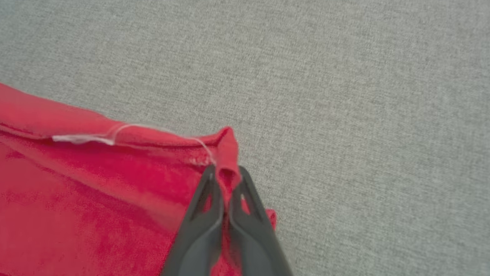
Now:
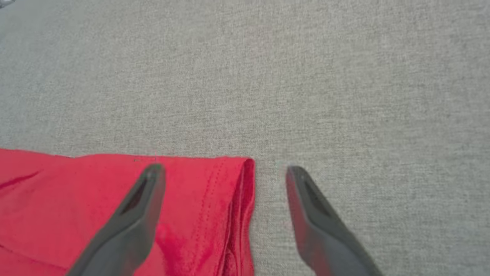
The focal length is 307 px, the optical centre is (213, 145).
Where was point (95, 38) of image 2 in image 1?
[85, 0]
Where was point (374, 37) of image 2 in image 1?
[425, 164]
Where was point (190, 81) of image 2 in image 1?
[197, 119]
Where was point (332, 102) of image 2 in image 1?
[362, 224]
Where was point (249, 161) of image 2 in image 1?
moved
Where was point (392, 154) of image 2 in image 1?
out of view
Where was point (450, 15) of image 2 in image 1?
out of view
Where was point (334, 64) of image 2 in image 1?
[375, 178]
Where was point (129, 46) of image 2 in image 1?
[128, 34]
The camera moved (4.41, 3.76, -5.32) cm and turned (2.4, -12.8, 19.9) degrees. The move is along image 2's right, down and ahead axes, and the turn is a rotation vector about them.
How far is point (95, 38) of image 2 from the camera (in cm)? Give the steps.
Same point in image 1: (85, 0)
Lens distortion: small
Without the rotation = (85, 0) rotated by (-2.4, 12.8, -19.9) degrees = (125, 62)
Shift in x = 125 - 95 = 30 px
Pixels from centre = 125 - 213 = -88 px
Depth = (focal length * move right - pixels from centre * move ahead) / shift = (307 * 4.41 - (-88) * (-5.32)) / 30 = (1353.87 - 468.16) / 30 = 885.71 / 30 = 29.5 cm
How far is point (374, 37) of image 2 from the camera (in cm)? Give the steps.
Same point in image 1: (425, 164)
Lens distortion: small
Without the rotation = (425, 164) rotated by (-2.4, 12.8, -19.9) degrees = (540, 80)
Shift in x = 540 - 374 = 166 px
Pixels from centre = 540 - 213 = 327 px
Depth = (focal length * move right - pixels from centre * move ahead) / shift = (307 * 4.41 - 327 * (-5.32)) / 166 = (1353.87 - (-1739.64)) / 166 = 3093.51 / 166 = 18.6 cm
